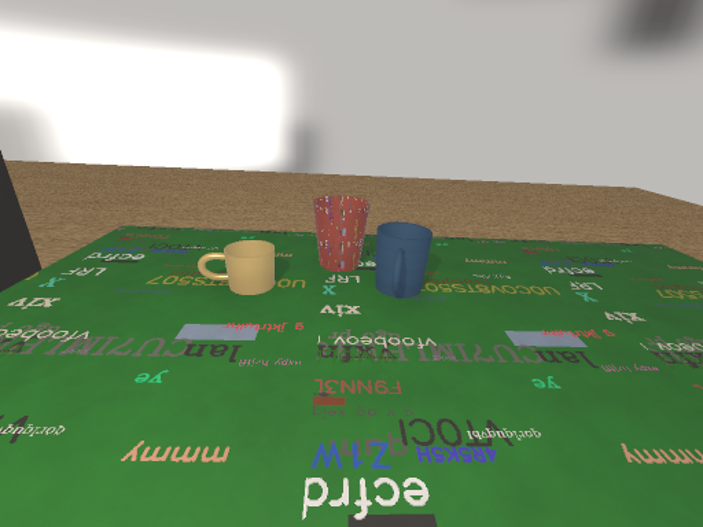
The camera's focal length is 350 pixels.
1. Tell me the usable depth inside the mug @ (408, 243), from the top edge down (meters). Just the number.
0.09
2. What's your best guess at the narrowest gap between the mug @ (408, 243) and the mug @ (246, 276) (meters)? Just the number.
0.15
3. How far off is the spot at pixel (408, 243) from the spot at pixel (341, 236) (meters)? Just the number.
0.12
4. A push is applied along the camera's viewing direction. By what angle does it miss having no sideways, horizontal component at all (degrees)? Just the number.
66
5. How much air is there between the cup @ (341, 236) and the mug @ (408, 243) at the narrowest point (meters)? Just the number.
0.04
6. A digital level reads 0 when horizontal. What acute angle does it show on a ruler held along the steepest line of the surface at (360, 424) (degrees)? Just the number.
0
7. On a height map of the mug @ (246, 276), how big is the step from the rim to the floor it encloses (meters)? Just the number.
0.05
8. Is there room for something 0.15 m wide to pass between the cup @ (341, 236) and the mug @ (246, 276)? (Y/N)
N
